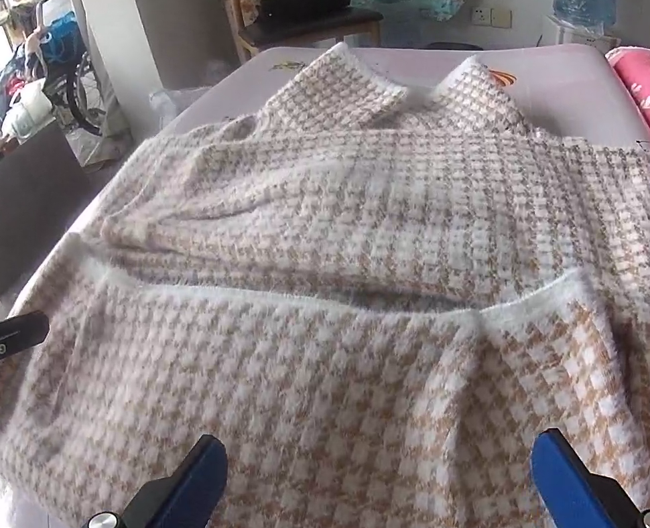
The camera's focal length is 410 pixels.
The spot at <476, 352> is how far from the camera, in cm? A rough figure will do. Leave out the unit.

18

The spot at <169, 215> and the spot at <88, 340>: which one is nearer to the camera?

spot at <88, 340>

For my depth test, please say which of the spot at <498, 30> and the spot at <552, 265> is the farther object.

spot at <498, 30>

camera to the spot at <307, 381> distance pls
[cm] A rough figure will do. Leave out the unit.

18

